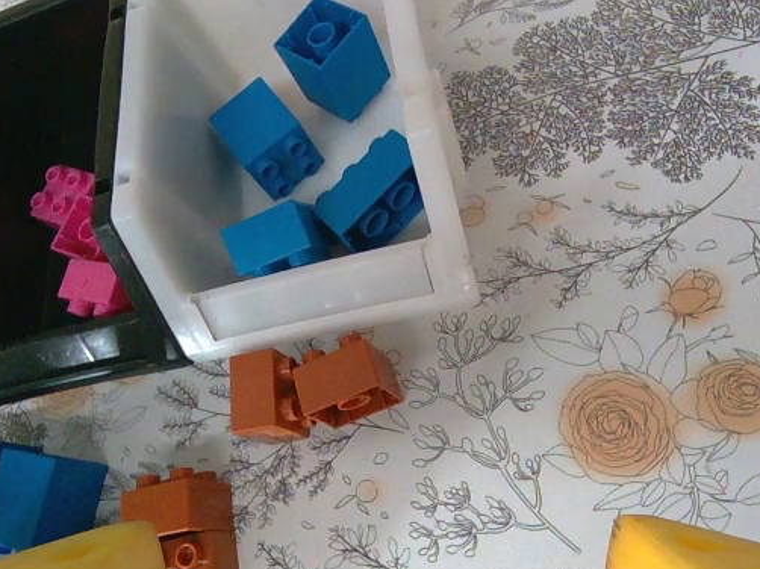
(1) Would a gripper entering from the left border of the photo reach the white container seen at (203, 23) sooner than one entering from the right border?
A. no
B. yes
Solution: B. yes
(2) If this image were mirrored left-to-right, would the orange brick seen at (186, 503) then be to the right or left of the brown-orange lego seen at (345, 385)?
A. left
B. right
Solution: B. right
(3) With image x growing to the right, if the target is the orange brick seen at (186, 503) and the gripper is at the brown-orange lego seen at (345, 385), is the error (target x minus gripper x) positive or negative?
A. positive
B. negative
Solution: B. negative
